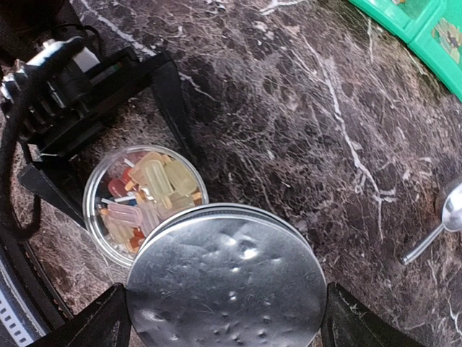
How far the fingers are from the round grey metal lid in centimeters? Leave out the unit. 1.9
